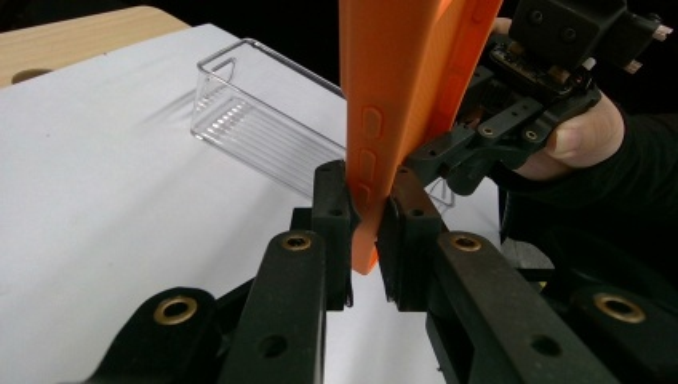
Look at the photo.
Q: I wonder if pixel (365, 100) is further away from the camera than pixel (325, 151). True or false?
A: false
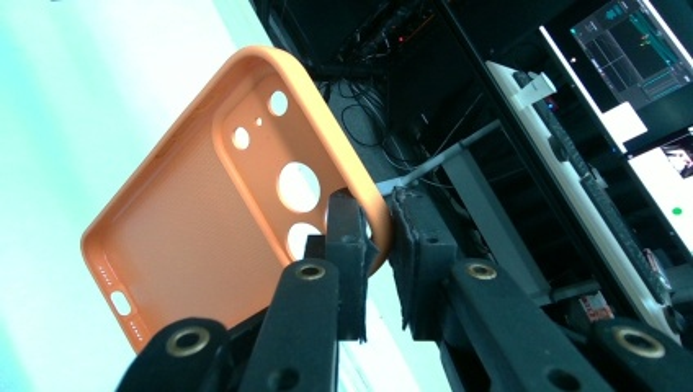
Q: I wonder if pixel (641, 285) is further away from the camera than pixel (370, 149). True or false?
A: false
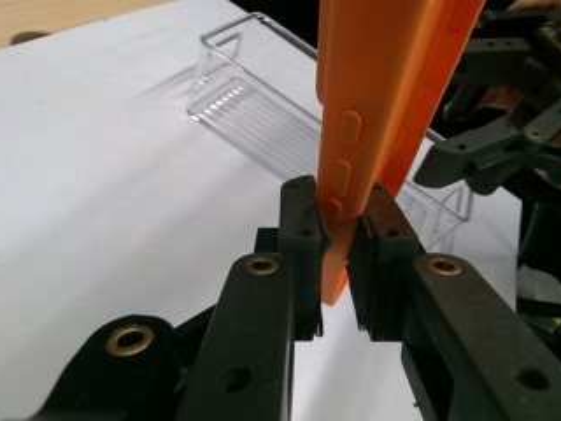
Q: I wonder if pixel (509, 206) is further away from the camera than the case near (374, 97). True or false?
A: true
